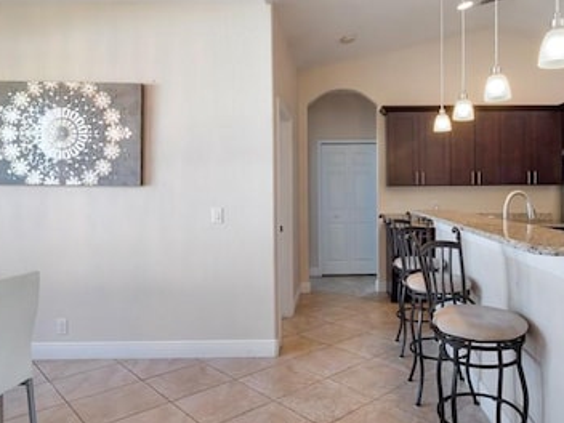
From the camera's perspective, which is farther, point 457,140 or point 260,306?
point 457,140

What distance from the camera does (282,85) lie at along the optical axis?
155 inches

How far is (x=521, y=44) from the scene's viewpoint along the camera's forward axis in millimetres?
4930

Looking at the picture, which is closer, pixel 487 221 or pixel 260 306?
pixel 487 221

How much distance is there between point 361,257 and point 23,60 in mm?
4677

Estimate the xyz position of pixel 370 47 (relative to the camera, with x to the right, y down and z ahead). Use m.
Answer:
(1.10, -1.99, 4.87)

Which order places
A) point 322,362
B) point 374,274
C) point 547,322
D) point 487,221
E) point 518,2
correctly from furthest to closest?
point 374,274, point 518,2, point 322,362, point 487,221, point 547,322

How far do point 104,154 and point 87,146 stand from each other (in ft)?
0.47

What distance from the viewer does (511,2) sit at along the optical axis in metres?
4.19

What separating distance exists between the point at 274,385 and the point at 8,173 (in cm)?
253

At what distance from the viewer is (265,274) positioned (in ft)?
11.2

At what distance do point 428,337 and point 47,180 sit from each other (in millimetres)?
3280

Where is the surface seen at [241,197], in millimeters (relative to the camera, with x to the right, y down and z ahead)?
(-277, -115, 3400)

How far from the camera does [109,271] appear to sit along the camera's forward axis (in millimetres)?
3582

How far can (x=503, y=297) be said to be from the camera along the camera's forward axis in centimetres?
213

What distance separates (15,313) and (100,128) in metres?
1.71

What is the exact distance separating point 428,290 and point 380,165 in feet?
10.6

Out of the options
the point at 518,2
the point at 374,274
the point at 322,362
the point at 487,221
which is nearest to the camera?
the point at 487,221

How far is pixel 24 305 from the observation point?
2213 mm

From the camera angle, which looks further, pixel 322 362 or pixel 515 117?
pixel 515 117

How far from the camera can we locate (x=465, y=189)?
5128mm

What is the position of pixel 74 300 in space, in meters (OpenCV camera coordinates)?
(-1.53, 0.67, 3.64)

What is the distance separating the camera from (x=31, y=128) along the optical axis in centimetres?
356
